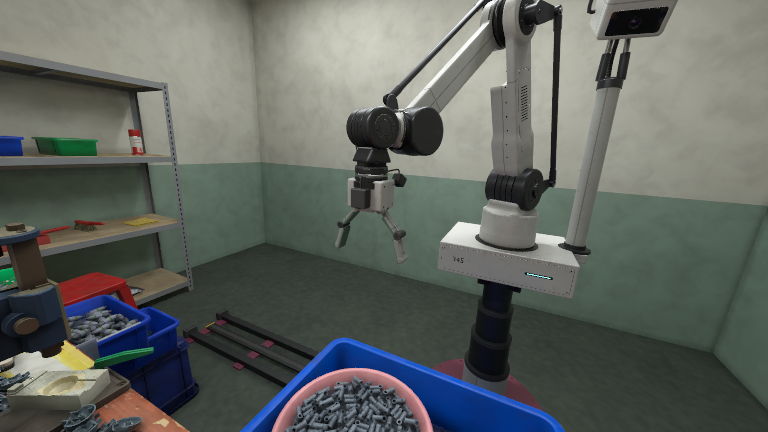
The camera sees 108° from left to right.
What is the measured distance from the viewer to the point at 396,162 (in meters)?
2.561

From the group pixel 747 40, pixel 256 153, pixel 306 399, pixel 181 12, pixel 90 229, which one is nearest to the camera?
pixel 306 399

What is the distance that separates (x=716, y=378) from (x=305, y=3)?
4.136 meters

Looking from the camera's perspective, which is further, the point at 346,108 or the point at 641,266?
the point at 346,108

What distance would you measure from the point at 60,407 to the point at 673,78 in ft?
9.339

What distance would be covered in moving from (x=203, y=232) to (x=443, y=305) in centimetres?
242.3

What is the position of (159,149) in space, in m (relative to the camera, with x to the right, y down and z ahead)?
(-1.899, -0.563, 2.361)

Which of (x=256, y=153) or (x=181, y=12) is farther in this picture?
(x=256, y=153)

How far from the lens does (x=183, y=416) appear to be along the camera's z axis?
4.161ft

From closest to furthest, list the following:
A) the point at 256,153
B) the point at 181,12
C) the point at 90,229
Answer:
the point at 90,229 < the point at 181,12 < the point at 256,153

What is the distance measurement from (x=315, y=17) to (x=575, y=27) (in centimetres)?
215.8

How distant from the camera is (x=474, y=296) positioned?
244.4 cm

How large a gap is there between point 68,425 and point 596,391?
81.04 inches

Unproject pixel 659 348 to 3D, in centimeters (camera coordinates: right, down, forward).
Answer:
(185.4, 89.2, 187.7)

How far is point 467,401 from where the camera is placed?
698 millimetres

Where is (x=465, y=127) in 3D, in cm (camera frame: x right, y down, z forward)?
(65.6, -71.3, 224.7)

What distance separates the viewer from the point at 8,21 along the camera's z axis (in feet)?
5.258

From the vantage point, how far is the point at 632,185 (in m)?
1.867

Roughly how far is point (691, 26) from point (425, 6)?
1662 mm

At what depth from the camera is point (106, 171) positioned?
6.807 feet

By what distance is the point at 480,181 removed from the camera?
227.6cm

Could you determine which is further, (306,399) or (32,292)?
(306,399)

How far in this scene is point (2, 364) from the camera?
56.2cm
